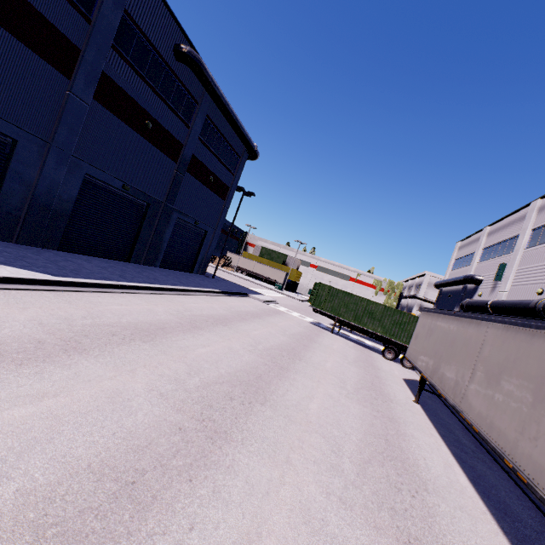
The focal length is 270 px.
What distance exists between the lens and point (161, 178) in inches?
760

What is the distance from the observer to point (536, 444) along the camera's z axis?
15.0 ft

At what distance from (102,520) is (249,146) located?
27.9 meters

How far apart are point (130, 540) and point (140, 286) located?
11684 millimetres

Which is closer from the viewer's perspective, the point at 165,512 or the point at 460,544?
the point at 165,512

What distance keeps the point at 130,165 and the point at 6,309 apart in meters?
12.8

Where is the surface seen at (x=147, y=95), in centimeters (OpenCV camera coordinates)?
(-745, -1055, 1627)

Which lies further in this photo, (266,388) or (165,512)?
(266,388)

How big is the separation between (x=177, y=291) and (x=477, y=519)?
48.9 feet

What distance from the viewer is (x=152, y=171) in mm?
18375

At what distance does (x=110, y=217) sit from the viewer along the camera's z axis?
56.0ft

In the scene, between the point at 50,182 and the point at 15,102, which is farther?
the point at 50,182

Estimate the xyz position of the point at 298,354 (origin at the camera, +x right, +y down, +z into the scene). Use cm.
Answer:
(117, 369, 1224)

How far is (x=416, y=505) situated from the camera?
4.98 metres

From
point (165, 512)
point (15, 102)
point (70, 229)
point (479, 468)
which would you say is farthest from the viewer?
point (70, 229)

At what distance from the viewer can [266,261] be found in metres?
66.6

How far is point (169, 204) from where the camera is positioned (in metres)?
20.5

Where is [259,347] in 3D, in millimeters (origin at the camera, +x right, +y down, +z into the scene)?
(-544, 3072, 11234)

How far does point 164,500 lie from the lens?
3369mm

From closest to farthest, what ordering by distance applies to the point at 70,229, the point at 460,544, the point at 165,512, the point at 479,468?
the point at 165,512, the point at 460,544, the point at 479,468, the point at 70,229

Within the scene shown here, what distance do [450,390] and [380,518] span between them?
5373 millimetres

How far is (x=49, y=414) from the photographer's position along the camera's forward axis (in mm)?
4035

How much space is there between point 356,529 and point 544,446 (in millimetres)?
3344
